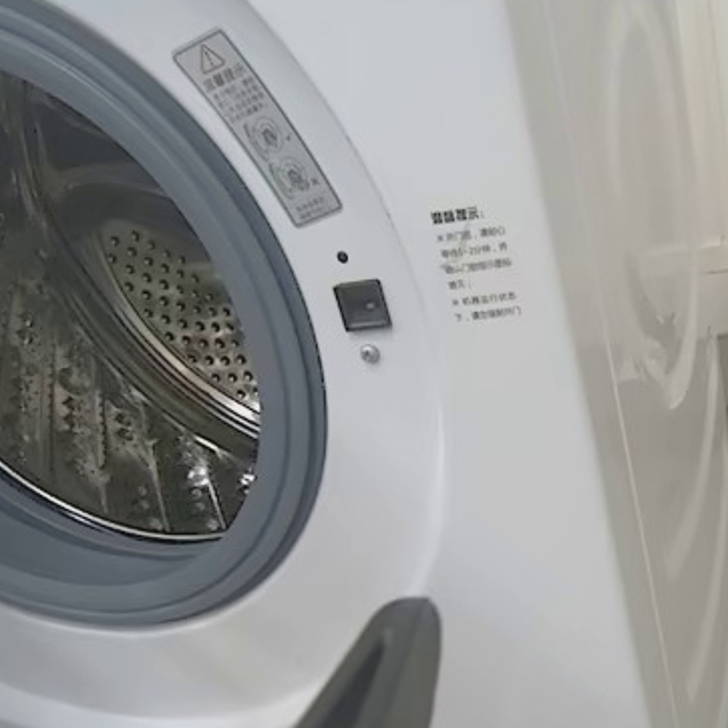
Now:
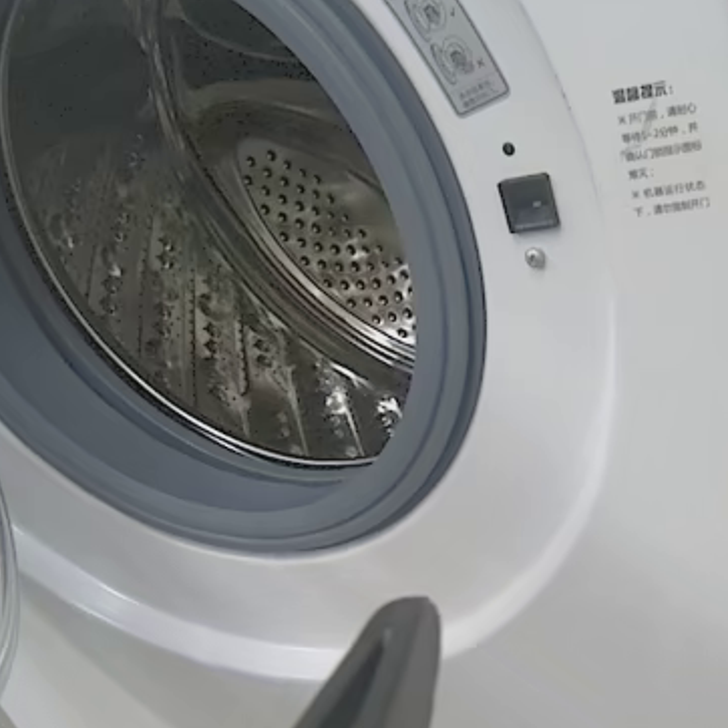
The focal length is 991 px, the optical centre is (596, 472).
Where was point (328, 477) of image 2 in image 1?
[180, 551]
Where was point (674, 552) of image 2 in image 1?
[504, 622]
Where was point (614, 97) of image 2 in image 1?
[433, 218]
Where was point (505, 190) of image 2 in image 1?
[341, 292]
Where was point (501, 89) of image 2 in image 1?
[334, 205]
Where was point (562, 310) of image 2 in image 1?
[395, 400]
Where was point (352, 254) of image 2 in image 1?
[217, 331]
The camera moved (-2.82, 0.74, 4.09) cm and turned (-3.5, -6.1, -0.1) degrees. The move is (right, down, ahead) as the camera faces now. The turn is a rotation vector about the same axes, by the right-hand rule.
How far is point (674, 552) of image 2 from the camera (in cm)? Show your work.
In image 1: (504, 622)
Lens distortion: small
Without the rotation = (504, 622) rotated by (3.5, 6.1, 0.1) degrees = (610, 560)
Disparity in x = 610 − 674 = -64 px
Pixels from centre = 610 − 596 = 14 px
Depth = (focal length × move right − pixels from centre × move ahead) / disparity = (991 × (-2.82) − 14 × 4.09) / (-64) = (-2794.62 − 57.26) / (-64) = -2851.88 / (-64) = 44.6 cm
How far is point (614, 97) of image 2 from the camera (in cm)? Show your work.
In image 1: (433, 218)
Lens distortion: small
Without the rotation = (433, 218) rotated by (3.5, 6.1, 0.1) degrees = (539, 156)
Disparity in x = 539 − 614 = -75 px
Pixels from centre = 539 − 596 = -57 px
Depth = (focal length × move right − pixels from centre × move ahead) / disparity = (991 × (-2.82) − (-57) × 4.09) / (-75) = (-2794.62 − (-233.13)) / (-75) = -2561.49 / (-75) = 34.2 cm
